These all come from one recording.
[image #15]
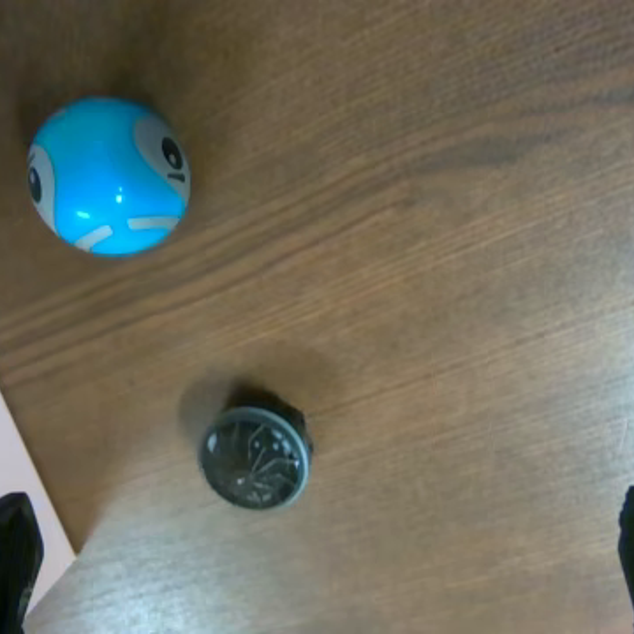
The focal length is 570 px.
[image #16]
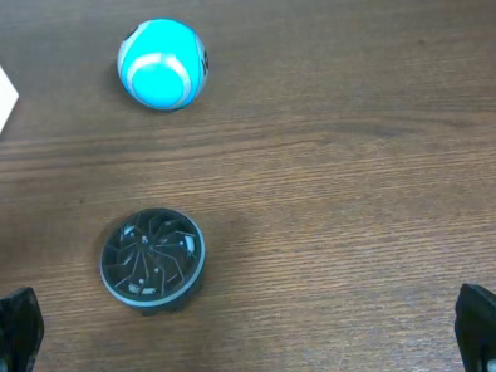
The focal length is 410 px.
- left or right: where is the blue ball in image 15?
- Left.
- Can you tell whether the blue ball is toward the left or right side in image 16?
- Left.
